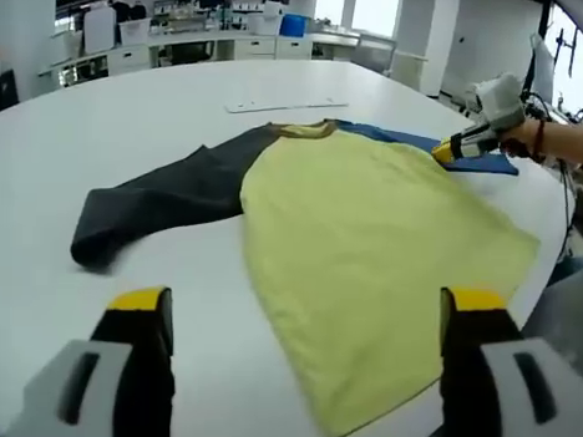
dist the thin pale strip @ (279, 103) to the dark grey sleeve @ (162, 201), in cm? Format: JSON

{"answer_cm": 40.3}

Can you tell if the thin pale strip @ (279, 103) is closer to the camera than the surface at (389, 264)? Format: JSON

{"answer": false}

Which has the lower depth value, the surface at (102, 174) or the dark grey sleeve @ (162, 201)? Format: JSON

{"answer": "dark grey sleeve @ (162, 201)"}

Find the depth of the surface at (272, 13). Answer in cm. Format: JSON

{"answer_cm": 194.9}

